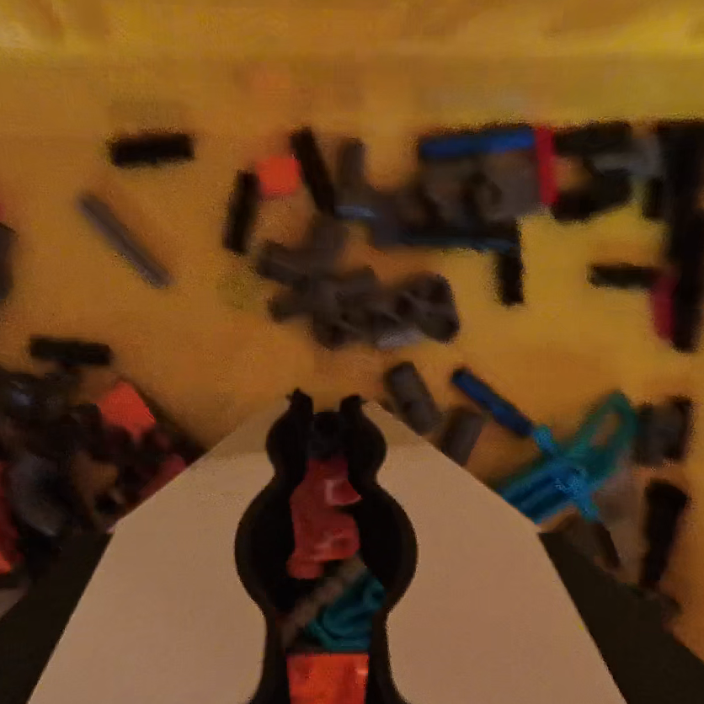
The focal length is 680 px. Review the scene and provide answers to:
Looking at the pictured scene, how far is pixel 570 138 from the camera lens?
0.513 feet

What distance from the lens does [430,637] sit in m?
0.07

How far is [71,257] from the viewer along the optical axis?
145mm

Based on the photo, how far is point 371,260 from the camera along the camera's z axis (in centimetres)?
15.7

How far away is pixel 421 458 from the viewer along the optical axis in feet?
0.36

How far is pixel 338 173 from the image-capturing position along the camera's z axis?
150mm

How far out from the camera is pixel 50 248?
0.14 metres

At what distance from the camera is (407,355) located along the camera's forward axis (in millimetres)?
161
